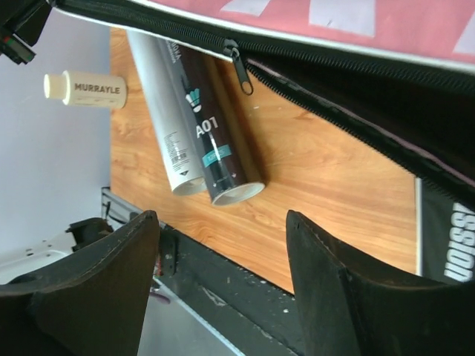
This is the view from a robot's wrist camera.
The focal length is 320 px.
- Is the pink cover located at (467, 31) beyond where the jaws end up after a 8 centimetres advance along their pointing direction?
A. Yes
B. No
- B
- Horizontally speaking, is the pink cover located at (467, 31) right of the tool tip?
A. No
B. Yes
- B
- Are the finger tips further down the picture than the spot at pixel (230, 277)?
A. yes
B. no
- B
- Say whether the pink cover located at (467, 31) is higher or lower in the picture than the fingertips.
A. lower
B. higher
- B
